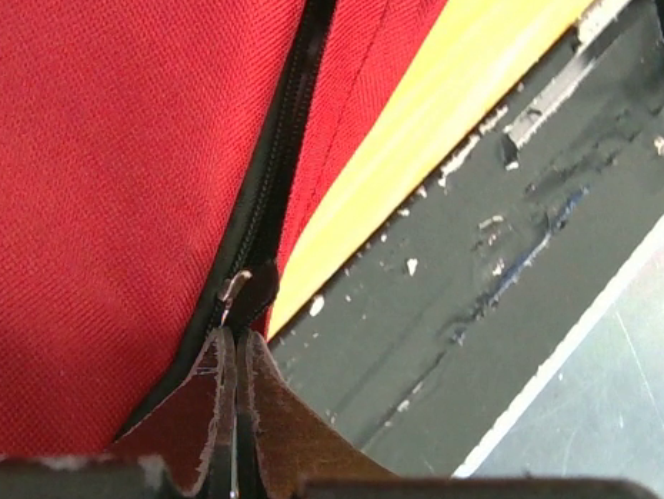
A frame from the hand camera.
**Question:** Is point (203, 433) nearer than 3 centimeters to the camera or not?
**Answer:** No.

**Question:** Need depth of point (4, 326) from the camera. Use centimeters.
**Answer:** About 15.4 centimeters.

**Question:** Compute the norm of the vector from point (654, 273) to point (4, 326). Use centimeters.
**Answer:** Straight line: 31.3 centimeters.

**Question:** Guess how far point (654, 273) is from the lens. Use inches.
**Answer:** The camera is 13.4 inches from point (654, 273).

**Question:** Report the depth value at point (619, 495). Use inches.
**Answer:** 1.4 inches, roughly.

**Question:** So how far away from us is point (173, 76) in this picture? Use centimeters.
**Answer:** Somewhere near 16.5 centimeters.

